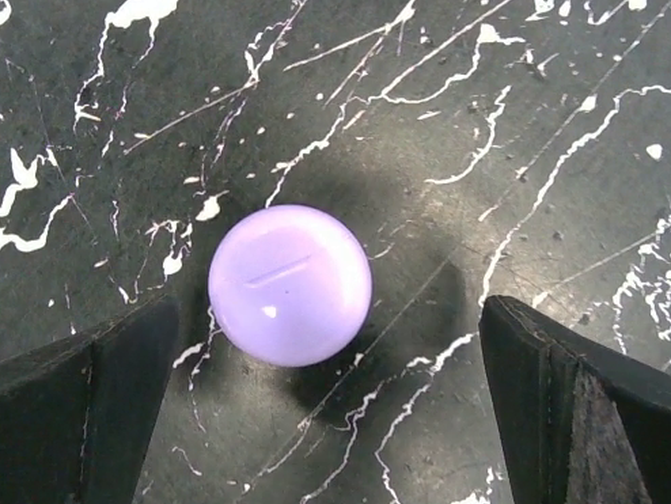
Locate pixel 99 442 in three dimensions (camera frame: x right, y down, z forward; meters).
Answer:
(-0.044, 0.036, 0.103)

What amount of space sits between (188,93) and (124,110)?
0.022 m

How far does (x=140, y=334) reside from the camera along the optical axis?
123mm

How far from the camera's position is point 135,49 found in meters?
0.172

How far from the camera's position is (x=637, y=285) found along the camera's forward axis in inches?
6.80

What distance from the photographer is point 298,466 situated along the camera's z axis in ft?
0.602

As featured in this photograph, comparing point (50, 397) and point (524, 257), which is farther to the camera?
point (524, 257)

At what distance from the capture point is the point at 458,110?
17.0cm

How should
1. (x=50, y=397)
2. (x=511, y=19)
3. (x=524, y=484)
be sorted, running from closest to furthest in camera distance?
(x=50, y=397) → (x=524, y=484) → (x=511, y=19)

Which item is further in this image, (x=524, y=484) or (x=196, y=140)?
(x=196, y=140)

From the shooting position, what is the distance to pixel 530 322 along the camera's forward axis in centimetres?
11.6

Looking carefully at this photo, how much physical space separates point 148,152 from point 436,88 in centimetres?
9.5

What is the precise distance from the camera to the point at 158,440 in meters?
0.185

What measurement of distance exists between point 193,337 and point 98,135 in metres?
0.073

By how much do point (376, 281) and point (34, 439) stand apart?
0.113 m

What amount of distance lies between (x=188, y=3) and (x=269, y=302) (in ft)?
0.324

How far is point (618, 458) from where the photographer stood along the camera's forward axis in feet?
0.243

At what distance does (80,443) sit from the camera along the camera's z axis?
9.5cm

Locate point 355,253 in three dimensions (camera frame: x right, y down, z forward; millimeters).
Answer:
(6, 0, 159)

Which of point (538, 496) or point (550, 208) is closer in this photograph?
point (538, 496)

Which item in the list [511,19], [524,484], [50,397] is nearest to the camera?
[50,397]

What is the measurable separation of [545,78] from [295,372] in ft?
0.415

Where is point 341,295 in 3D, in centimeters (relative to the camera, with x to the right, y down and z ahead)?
(0.2, 1.3, 15.7)
